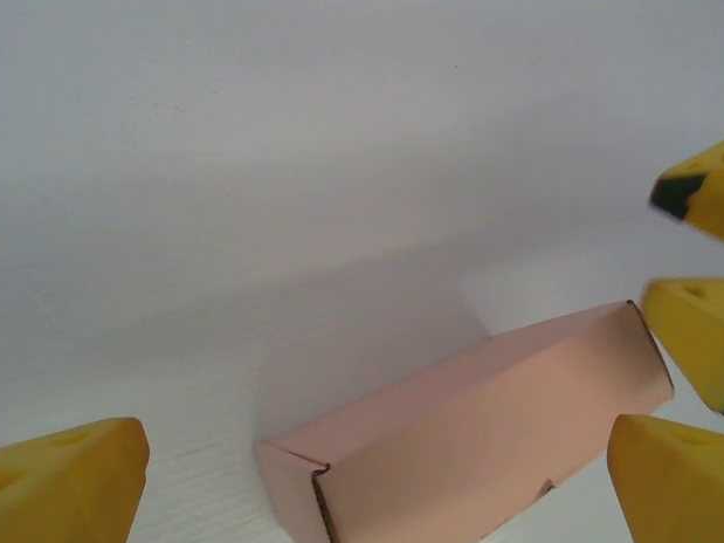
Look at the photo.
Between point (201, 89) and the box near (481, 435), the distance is 235 millimeters.
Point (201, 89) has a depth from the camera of 261 millimeters.
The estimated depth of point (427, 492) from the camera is 129 millimeters.
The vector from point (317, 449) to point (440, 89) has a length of 279 millimeters.
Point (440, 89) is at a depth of 336 millimeters.
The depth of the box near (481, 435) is 140 millimeters.
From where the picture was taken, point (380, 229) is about 279 millimeters away.
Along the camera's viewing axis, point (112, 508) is 83 millimeters out.
